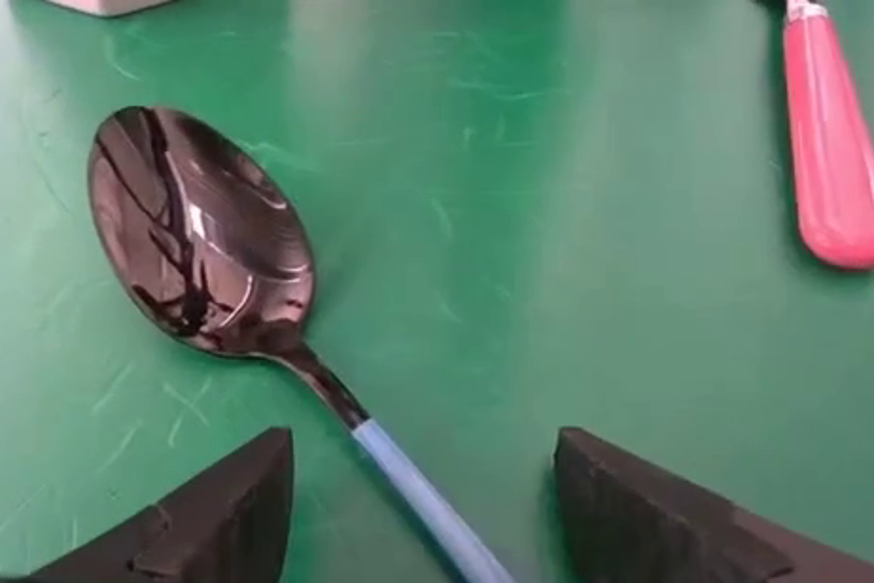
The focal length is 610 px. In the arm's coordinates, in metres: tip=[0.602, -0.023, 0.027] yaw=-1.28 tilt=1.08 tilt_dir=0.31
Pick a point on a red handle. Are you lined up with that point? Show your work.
Red handle: at (844, 205)
Going straight down, the gripper lands at: (424, 464)
Offset right in the picture ~ 0.100 m
Offset up in the picture ~ 0.060 m
Picture right, in the arm's axes = (cos(yaw), sin(yaw)) = (cos(-1.28), sin(-1.28)) = (0.287, -0.958)
Picture up, in the arm's axes = (-sin(yaw), cos(yaw)) = (0.958, 0.287)
Move = offset right * picture right + offset up * picture up = 0.100 * (0.287, -0.958) + 0.060 * (0.958, 0.287) = (0.086, -0.079) m
New position = tip + move = (0.602, -0.023) + (0.086, -0.079) = (0.688, -0.102) m
Length of the move = sqrt(0.086**2 + (-0.079)**2) = 0.117 m
Lined up (within 0.02 m)? 0.117 >= 0.02, so no
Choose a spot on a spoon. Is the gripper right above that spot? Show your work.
Spoon: at (201, 233)
Going straight down, the gripper lands at: (424, 464)
Offset right in the picture ~ -0.047 m
Offset up in the picture ~ 0.046 m
Picture right, in the arm's axes = (cos(yaw), sin(yaw)) = (cos(-1.28), sin(-1.28)) = (0.287, -0.958)
Picture up, in the arm's axes = (-sin(yaw), cos(yaw)) = (0.958, 0.287)
Move = offset right * picture right + offset up * picture up = -0.047 * (0.287, -0.958) + 0.046 * (0.958, 0.287) = (0.031, 0.058) m
New position = tip + move = (0.602, -0.023) + (0.031, 0.058) = (0.633, 0.035) m
Length of the move = sqrt(0.031**2 + 0.058**2) = 0.066 m
Lined up (within 0.02 m)? 0.066 >= 0.02, so no
